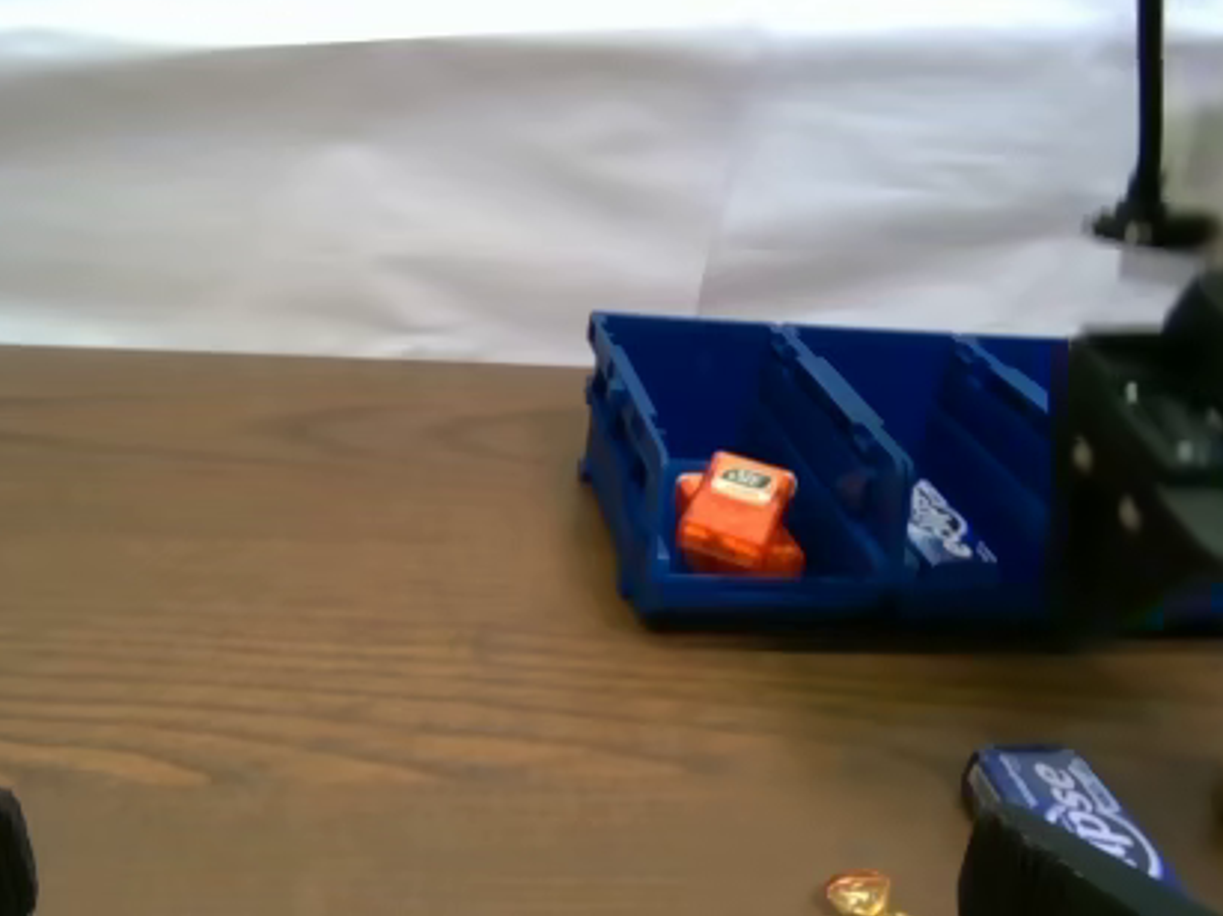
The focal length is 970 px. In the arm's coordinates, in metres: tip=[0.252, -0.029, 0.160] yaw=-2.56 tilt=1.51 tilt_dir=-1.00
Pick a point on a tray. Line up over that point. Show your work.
Tray: at (852, 587)
Spot straight below the gripper: below the image
Gap right in the image ≈ 0.146 m
Gap up in the image ≈ 0.256 m
Image right, in the arm's axes = (cos(yaw), sin(yaw)) = (cos(-2.56), sin(-2.56)) = (-0.836, -0.549)
Image up, in the arm's axes = (-sin(yaw), cos(yaw)) = (0.549, -0.836)
Move = gap right × image right + gap up × image up = 0.146 × (-0.836, -0.549) + 0.256 × (0.549, -0.836) = (0.018, -0.294) m
Target = tip + move = (0.252, -0.029) + (0.018, -0.294) = (0.270, -0.323) m
Length of the move = √(0.018² + (-0.294)²) = 0.295 m
Lined up before the move (within 0.02 m)? 0.295 ≥ 0.02, so no
